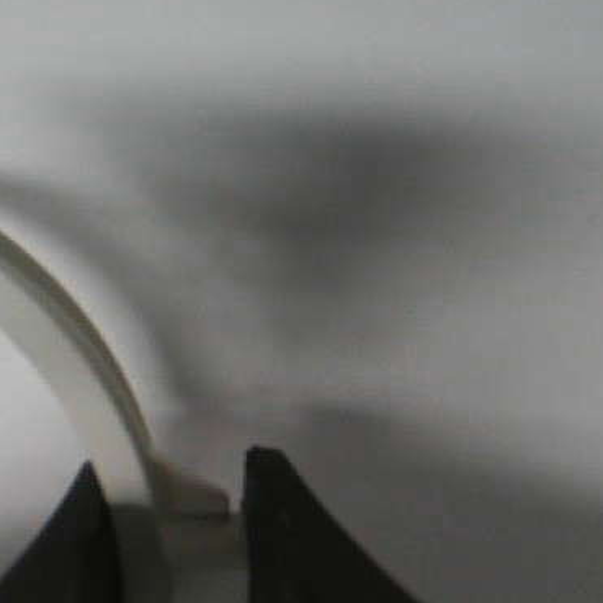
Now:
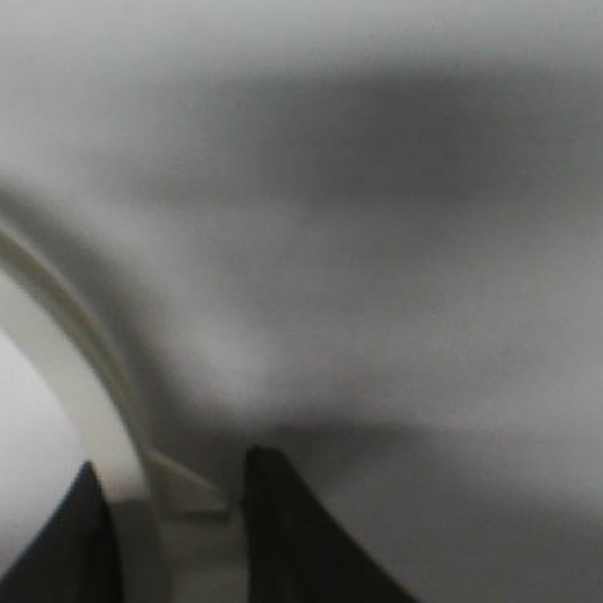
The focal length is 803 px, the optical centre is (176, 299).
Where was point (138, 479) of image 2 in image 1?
moved
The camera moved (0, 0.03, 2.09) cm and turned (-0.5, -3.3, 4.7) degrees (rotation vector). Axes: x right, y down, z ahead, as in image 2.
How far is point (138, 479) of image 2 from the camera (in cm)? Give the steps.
Same point in image 1: it moved, so can't triangulate
Estimated depth: about 10.2 cm
